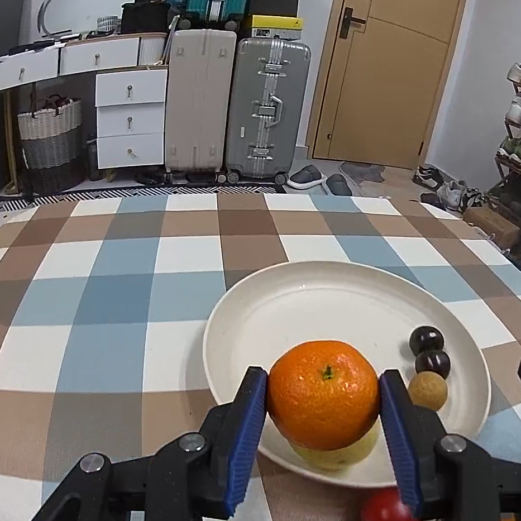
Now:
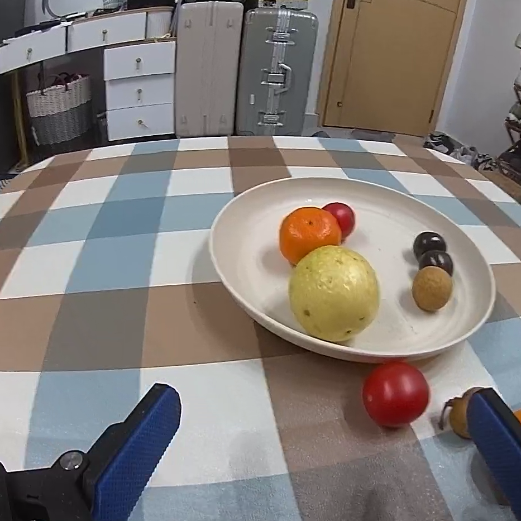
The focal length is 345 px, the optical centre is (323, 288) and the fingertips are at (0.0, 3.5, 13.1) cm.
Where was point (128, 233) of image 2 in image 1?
[116, 319]
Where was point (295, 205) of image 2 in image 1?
[289, 296]
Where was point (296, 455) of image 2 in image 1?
out of view
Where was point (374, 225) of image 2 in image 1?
[370, 312]
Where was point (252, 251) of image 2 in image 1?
[245, 353]
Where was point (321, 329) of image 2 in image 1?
[318, 459]
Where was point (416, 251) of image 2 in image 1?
[413, 346]
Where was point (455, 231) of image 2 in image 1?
[451, 317]
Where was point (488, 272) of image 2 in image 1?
[483, 363]
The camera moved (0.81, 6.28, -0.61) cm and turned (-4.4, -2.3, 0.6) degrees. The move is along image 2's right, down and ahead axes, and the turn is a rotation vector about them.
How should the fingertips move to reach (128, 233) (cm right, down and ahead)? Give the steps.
Same point in image 1: (116, 319)
Lens distortion: too large to triangulate
Depth ≈ 28.9 cm
Right of the camera ≈ -18.7 cm
Down from the camera ≈ -5.3 cm
Offset = (right, down, depth) − fingertips = (-18.7, -5.3, 28.9) − (0.0, 3.5, 13.1) = (-18.7, -8.8, 15.8) cm
Between the fingers? no
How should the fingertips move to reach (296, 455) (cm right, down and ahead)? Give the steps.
Same point in image 1: out of view, so can't triangulate
Depth ≈ 16.6 cm
Right of the camera ≈ -1.4 cm
Down from the camera ≈ 8.8 cm
Offset = (right, down, depth) − fingertips = (-1.4, 8.8, 16.6) − (0.0, 3.5, 13.1) = (-1.4, 5.3, 3.5) cm
Between the fingers? no
